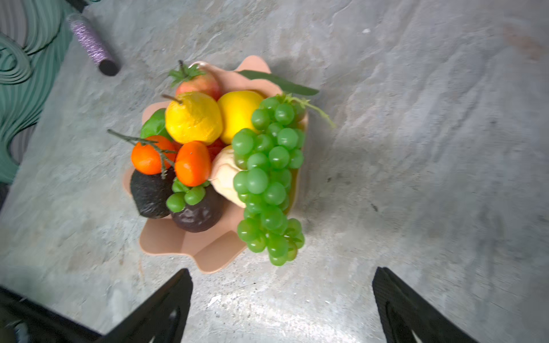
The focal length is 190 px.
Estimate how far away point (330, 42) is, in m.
0.294
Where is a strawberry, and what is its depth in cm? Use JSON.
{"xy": [197, 83], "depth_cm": 23.4}
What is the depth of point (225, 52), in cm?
35.7
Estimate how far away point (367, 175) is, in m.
0.233
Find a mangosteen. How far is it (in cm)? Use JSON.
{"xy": [197, 215], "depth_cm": 21.4}
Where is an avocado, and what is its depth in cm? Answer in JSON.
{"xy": [150, 193], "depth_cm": 22.0}
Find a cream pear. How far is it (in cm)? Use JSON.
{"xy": [224, 178], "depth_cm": 20.9}
